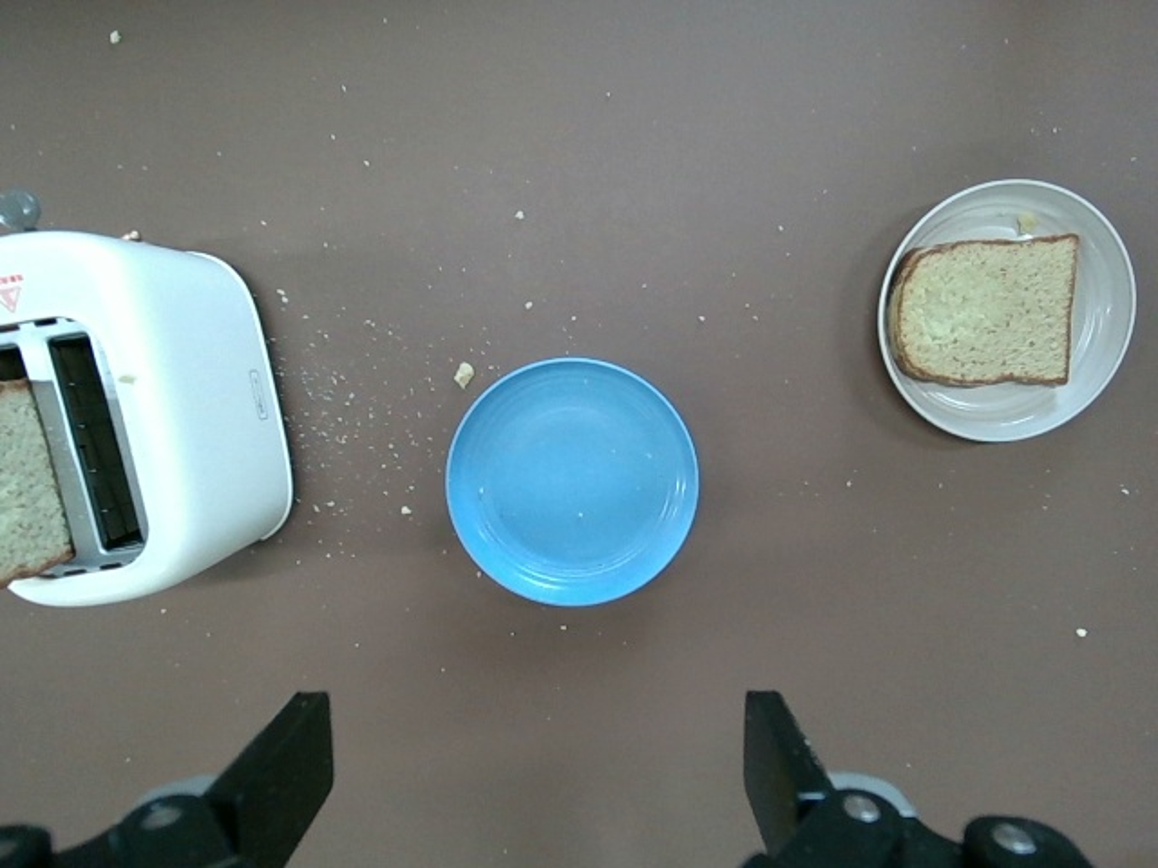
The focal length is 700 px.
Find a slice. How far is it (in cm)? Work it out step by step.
Location: (979, 308)
Endpoints: (889, 309), (1072, 309)
Span in pixels = 1072 - 889 = 183 px
Physical span ≈ 14.1 cm
Depth = focal length × physical span / span in pixels = 700 × 14.1 / 183 = 53.9 cm
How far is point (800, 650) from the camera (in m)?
0.592
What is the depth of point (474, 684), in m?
0.595
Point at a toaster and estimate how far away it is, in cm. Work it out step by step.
Location: (134, 339)
Endpoints: (138, 243), (153, 592)
Span in pixels = √((153 - 138)² + (592 - 243)²) = 349 px
Physical span ≈ 21.2 cm
Depth = focal length × physical span / span in pixels = 700 × 21.2 / 349 = 42.5 cm
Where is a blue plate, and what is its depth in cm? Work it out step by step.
Location: (572, 474)
Endpoints: (447, 481), (697, 481)
Span in pixels = 697 - 447 = 250 px
Physical span ≈ 19.6 cm
Depth = focal length × physical span / span in pixels = 700 × 19.6 / 250 = 54.9 cm
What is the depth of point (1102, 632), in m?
0.589
